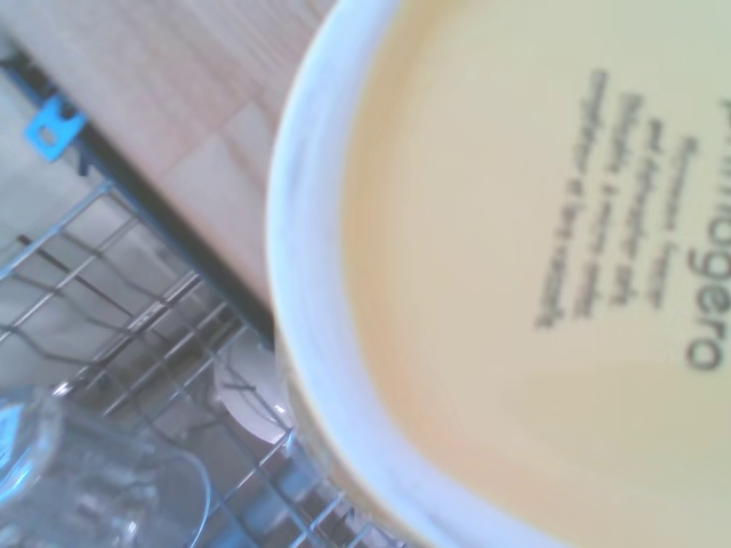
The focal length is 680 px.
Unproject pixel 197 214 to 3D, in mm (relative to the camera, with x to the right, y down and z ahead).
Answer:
(-62, -22, 238)

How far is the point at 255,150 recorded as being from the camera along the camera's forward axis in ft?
0.793

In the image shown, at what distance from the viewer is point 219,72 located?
248 millimetres

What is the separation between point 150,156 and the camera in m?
0.243

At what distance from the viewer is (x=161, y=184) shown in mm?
241

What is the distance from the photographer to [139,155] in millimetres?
243

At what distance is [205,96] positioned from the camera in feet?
0.809

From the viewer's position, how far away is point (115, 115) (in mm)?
247

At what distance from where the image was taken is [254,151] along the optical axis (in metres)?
0.242

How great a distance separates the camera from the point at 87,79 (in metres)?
0.250
